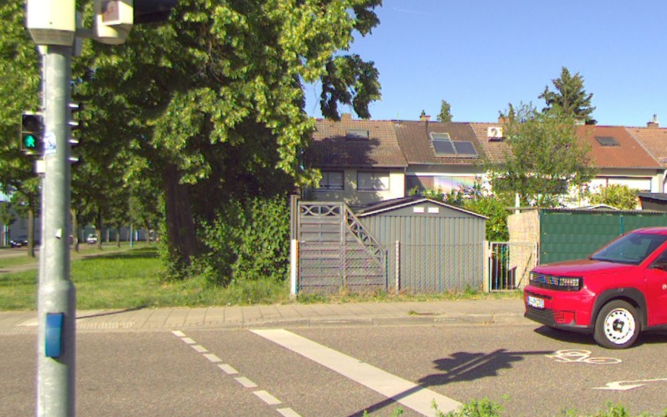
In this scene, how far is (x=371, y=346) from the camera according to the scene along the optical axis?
8.33 metres

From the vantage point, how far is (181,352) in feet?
26.0

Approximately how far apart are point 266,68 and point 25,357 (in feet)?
23.6

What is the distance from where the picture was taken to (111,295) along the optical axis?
13193mm

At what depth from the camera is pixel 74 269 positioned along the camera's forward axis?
3245 millimetres

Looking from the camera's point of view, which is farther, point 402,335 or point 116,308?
point 116,308

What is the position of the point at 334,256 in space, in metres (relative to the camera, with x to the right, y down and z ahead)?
(0.04, 0.90, 13.74)

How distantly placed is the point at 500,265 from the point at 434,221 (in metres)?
3.57

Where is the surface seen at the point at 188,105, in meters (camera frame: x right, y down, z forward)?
(-2.56, -1.77, 13.04)

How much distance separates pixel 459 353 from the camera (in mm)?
7869

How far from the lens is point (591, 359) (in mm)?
7596

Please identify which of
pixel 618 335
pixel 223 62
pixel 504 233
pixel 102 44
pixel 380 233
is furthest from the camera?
pixel 504 233

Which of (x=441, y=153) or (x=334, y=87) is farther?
(x=441, y=153)

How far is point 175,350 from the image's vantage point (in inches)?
316

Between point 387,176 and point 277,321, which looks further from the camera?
point 387,176

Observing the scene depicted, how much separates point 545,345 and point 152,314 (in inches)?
233

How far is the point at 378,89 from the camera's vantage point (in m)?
16.5

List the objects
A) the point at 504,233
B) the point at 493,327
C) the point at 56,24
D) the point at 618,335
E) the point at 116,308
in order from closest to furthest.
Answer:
the point at 56,24
the point at 618,335
the point at 493,327
the point at 116,308
the point at 504,233

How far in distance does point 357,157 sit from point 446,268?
22.4 metres

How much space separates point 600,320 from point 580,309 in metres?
0.29

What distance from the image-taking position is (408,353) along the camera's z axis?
25.9ft

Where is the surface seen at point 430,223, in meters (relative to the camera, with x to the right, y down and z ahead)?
(1.97, 0.29, 14.26)

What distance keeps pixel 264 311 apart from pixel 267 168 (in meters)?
13.4
